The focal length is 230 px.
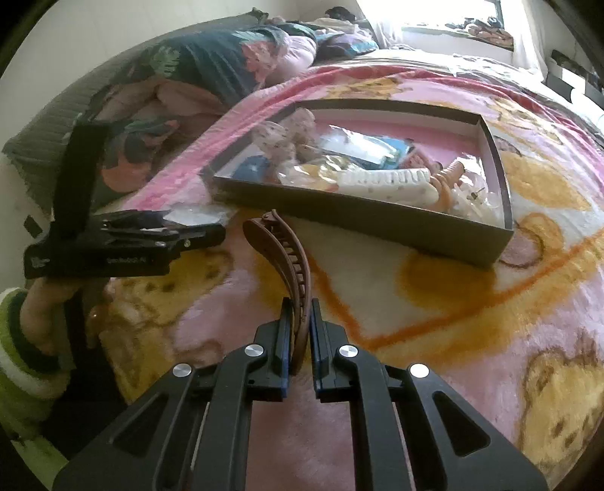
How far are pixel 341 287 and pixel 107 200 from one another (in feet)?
2.112

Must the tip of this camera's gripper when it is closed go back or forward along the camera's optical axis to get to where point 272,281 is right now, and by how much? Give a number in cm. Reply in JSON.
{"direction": "forward", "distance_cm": 3.5}

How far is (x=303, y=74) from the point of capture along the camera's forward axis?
0.571 metres

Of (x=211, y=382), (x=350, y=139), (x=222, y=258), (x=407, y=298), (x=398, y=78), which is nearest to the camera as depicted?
(x=211, y=382)

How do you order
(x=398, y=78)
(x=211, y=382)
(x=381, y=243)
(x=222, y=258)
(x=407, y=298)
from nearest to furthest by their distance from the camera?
1. (x=211, y=382)
2. (x=407, y=298)
3. (x=381, y=243)
4. (x=222, y=258)
5. (x=398, y=78)

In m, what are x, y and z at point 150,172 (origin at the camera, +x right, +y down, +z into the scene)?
(-0.370, -0.187, 0.466)

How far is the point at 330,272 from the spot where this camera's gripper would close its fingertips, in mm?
42

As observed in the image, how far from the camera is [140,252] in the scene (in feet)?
0.363

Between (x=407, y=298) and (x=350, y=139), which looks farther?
(x=350, y=139)

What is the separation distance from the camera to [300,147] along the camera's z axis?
24.6 centimetres

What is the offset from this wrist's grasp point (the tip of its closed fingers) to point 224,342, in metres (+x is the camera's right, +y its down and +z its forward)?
(-0.051, 0.026, 0.010)

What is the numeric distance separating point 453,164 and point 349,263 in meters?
0.140

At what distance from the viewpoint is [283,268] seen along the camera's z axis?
12.5cm

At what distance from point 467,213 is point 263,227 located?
5.65 inches

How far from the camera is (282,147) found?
0.800 feet

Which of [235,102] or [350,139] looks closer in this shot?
[350,139]

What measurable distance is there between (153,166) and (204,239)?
473mm

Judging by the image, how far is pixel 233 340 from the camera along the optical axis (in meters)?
0.140

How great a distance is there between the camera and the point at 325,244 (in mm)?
178

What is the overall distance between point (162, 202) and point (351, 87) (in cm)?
49.2

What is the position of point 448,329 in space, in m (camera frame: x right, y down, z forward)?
(0.089, 0.049, 0.112)

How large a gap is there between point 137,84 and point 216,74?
0.810ft

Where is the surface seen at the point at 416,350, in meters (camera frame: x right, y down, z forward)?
(0.066, 0.058, 0.110)

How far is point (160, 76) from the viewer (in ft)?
1.279

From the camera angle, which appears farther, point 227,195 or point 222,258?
point 227,195

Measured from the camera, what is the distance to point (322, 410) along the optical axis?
0.102 m

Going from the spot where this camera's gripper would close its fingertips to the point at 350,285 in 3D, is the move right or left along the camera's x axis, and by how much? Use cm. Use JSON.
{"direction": "right", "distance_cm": 3.2}
